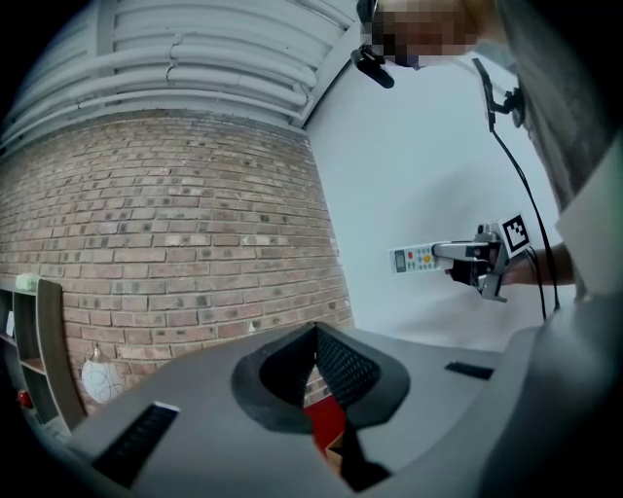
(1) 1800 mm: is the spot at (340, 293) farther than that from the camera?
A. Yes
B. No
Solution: B
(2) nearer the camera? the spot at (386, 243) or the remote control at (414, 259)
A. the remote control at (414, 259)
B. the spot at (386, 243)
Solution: A
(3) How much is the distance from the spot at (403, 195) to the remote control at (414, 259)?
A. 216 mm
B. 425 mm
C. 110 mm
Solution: B
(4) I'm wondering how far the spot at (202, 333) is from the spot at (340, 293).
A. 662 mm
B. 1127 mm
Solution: A
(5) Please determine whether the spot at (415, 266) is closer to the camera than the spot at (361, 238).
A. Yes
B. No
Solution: A
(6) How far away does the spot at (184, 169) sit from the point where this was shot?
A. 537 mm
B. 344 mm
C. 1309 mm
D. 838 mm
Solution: A
